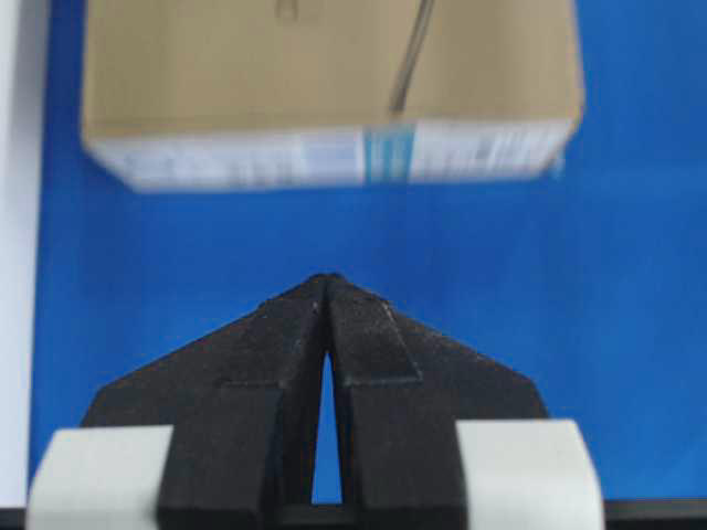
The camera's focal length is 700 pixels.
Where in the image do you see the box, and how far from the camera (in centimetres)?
x=330, y=65, 28.6 centimetres

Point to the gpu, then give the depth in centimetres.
I can't see the gpu here.

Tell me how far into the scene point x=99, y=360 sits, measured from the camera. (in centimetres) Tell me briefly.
Close to 33.2 centimetres.

